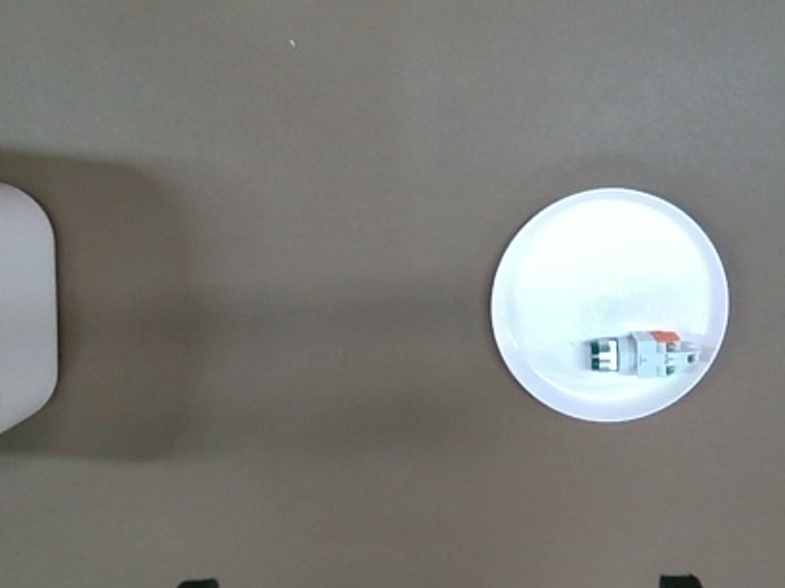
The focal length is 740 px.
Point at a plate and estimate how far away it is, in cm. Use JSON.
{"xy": [611, 261], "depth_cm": 58.1}
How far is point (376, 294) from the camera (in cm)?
60.0
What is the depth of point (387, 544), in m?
0.638
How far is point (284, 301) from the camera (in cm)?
60.5
